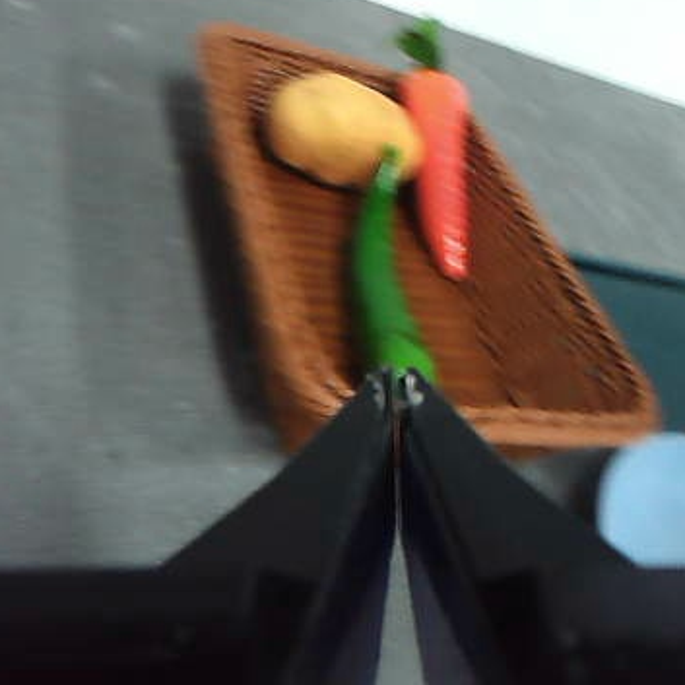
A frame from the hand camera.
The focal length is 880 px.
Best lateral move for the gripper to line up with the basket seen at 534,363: right.
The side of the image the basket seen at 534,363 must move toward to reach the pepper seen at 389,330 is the left.
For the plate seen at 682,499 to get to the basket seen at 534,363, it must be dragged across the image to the left.
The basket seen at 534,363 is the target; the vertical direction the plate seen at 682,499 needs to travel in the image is up.
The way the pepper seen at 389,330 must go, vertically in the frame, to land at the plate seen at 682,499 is down.
